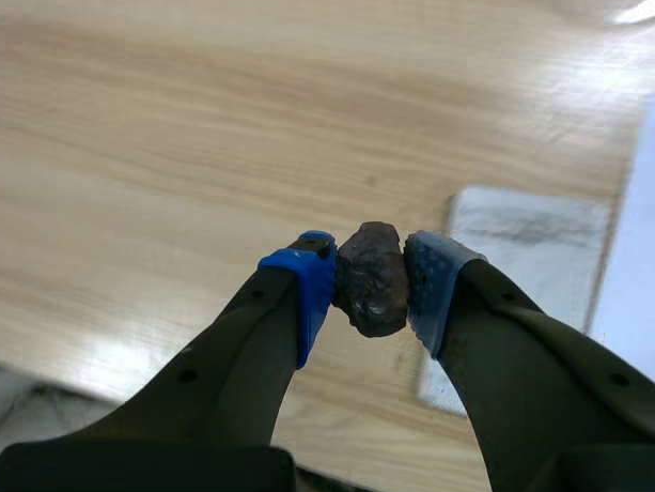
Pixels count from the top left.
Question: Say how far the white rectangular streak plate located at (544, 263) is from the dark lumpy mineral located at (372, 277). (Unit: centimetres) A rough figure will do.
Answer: Approx. 9 centimetres.

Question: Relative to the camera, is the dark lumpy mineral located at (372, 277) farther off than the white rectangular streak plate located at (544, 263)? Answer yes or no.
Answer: No.

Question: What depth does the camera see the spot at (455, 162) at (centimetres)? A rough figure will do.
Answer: Approx. 19 centimetres.

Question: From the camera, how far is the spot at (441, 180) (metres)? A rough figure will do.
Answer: Approx. 0.19 metres.

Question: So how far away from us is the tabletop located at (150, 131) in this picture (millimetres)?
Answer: Approx. 230 millimetres.

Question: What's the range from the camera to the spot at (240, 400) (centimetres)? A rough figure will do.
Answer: Approx. 8 centimetres.

